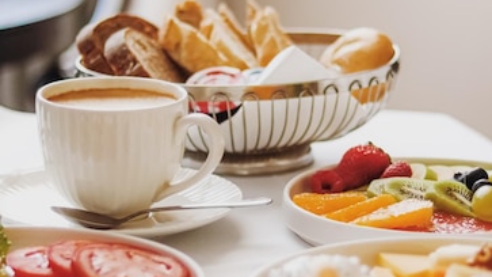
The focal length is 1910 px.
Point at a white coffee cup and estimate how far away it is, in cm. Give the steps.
Pixel: (121, 141)
Opposite edges: (39, 132), (222, 152)
Size in pixels = sqrt((222 - 39)^2 + (152 - 132)^2) = 184 px
Physical size: about 11.2 cm
Depth = focal length * physical size / size in pixels = 1910 * 11.2 / 184 = 116.3 cm
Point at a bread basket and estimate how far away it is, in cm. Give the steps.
Pixel: (286, 112)
Opposite edges: (80, 74), (392, 84)
Size in pixels = sqrt((392 - 80)^2 + (84 - 74)^2) = 312 px
Physical size: about 21.3 cm
Depth = focal length * physical size / size in pixels = 1910 * 21.3 / 312 = 130.4 cm
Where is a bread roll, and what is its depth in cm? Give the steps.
Pixel: (103, 33)
Opposite edges: (80, 53), (144, 18)
Size in pixels = sqrt((144 - 80)^2 + (53 - 18)^2) = 73 px
Physical size: about 5.3 cm
Depth = focal length * physical size / size in pixels = 1910 * 5.3 / 73 = 138.7 cm
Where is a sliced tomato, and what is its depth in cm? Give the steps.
Pixel: (126, 268)
Opposite edges: (72, 262), (190, 274)
Size in pixels = sqrt((190 - 72)^2 + (274 - 262)^2) = 119 px
Physical size: about 6.4 cm
Depth = focal length * physical size / size in pixels = 1910 * 6.4 / 119 = 102.7 cm
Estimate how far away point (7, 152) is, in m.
1.382
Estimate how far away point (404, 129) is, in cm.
147.7
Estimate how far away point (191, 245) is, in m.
1.156
